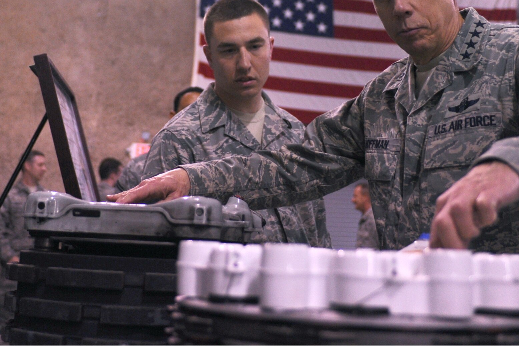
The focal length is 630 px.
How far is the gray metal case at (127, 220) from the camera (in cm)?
98.6
